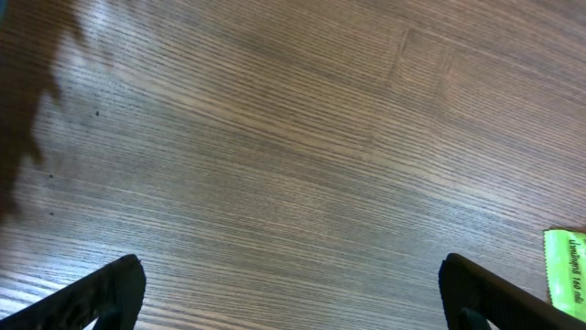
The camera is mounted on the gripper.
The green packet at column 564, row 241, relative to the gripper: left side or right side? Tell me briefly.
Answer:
To grasp the green packet at column 564, row 241, the jaws have to slide right.
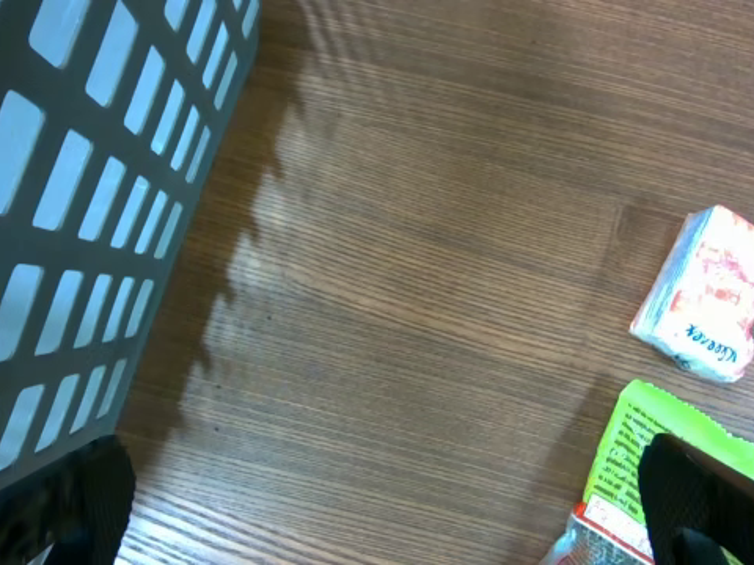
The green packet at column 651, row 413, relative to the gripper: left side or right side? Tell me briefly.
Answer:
To grasp the green packet at column 651, row 413, the jaws have to slide right.
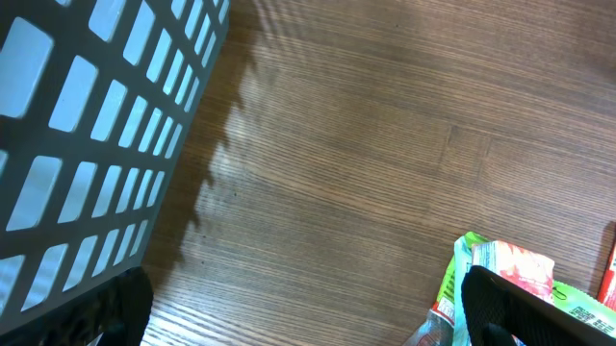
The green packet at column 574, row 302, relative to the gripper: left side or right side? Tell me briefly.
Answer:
To grasp the green packet at column 574, row 302, the jaws have to slide right.
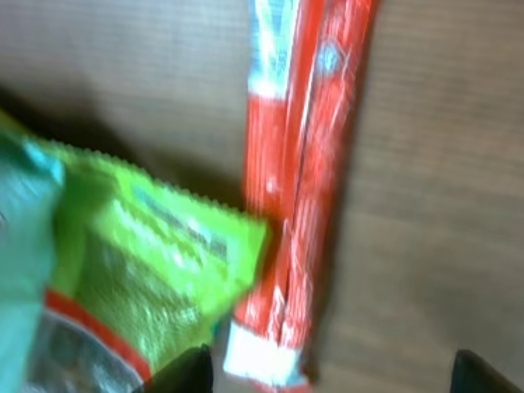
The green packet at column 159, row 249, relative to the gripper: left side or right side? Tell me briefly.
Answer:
To grasp the green packet at column 159, row 249, the jaws have to slide left.
